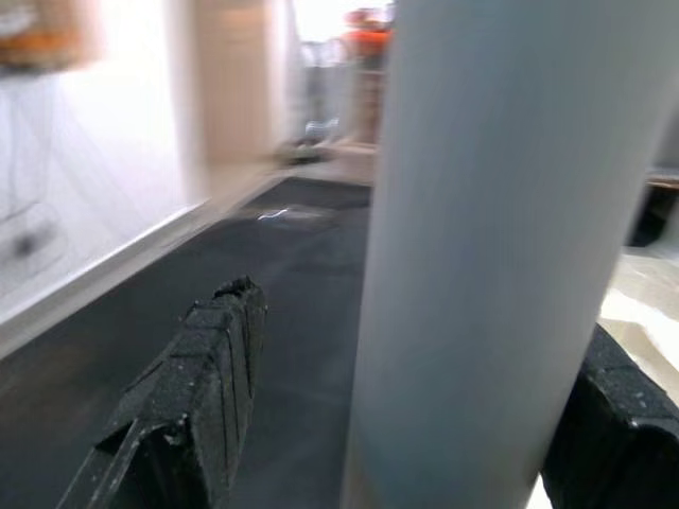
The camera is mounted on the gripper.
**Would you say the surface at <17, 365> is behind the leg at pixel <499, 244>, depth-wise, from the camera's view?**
Yep

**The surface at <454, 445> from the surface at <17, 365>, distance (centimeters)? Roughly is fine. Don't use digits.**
Forty-four centimetres

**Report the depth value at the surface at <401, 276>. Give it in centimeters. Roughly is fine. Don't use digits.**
Six centimetres

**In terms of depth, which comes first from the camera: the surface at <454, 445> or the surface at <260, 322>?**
The surface at <454, 445>

